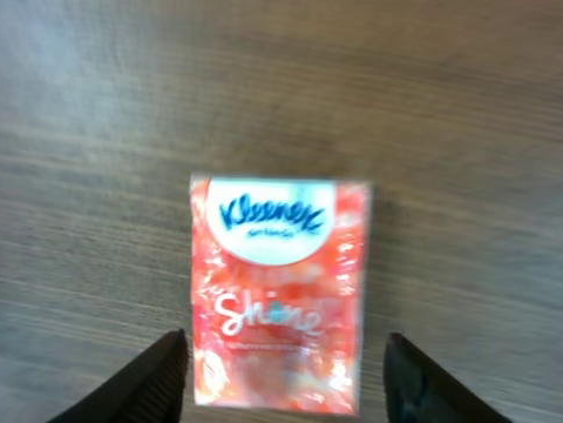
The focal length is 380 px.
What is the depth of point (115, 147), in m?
0.139
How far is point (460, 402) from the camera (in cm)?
6.0
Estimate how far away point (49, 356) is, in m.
0.151
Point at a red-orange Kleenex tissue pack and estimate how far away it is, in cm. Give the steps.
Pixel: (279, 295)
Edges: (192, 291), (363, 297)
Apparent span = √((363 − 192)² + (297 − 291)²) = 171 px
Actual span ≈ 5.0 cm
Depth = focal length × actual span / apparent span = 380 × 5.0 / 171 = 11.1 cm
